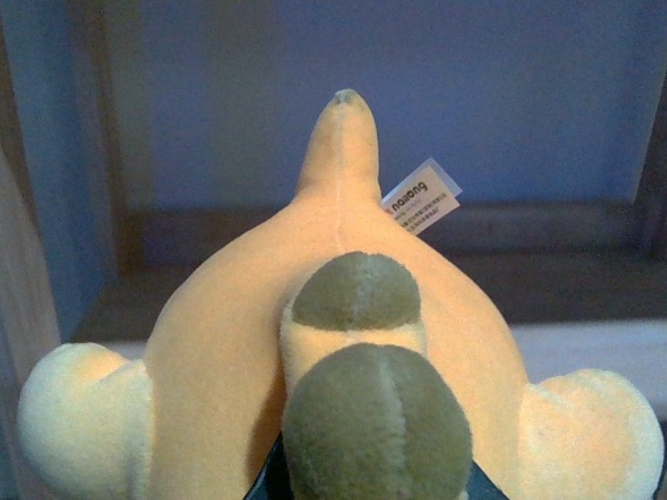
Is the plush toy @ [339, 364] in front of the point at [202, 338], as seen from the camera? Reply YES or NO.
YES

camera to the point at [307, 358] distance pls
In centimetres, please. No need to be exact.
Roughly 8 cm.

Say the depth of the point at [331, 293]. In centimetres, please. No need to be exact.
Approximately 8 cm.

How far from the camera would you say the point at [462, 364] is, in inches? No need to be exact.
The camera is 5 in from the point at [462, 364].

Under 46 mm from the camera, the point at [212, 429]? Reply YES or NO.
NO

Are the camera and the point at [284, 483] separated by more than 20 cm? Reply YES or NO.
NO

